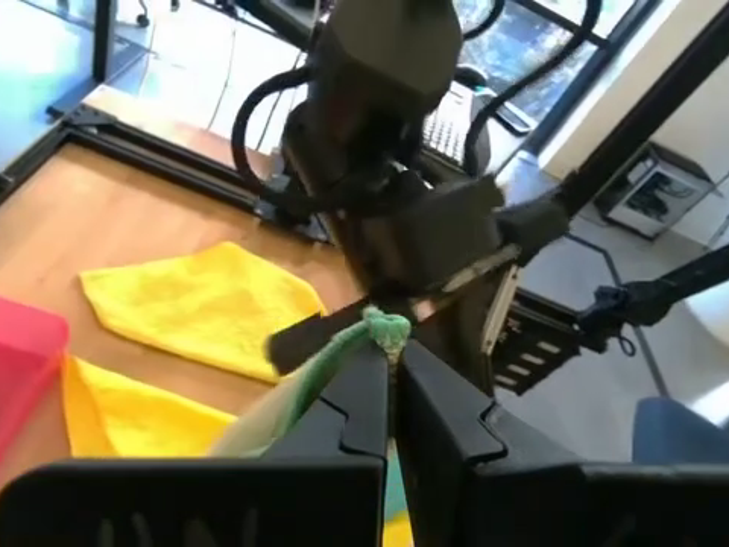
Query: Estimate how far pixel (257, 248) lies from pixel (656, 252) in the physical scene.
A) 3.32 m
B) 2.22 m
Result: A)
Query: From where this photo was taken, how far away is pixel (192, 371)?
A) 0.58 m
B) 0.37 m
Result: A)
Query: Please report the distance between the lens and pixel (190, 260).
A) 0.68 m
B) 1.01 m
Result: A)
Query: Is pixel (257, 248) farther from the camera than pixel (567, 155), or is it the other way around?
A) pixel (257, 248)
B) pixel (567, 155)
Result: B)
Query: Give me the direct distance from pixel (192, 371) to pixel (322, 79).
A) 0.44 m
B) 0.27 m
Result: A)
